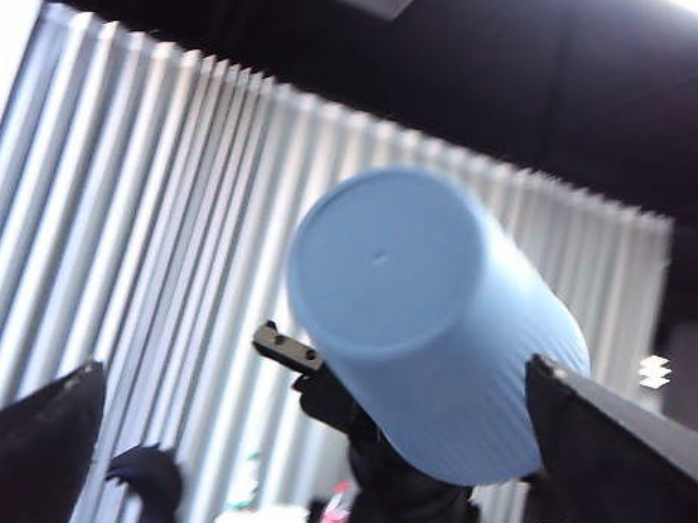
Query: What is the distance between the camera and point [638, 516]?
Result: 9.9 cm
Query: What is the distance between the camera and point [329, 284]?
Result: 24.1 cm
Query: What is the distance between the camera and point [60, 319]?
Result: 292.1 cm
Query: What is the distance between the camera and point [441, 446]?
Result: 24.1 cm
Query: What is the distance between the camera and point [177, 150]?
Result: 315.4 cm
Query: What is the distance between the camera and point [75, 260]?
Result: 294.8 cm
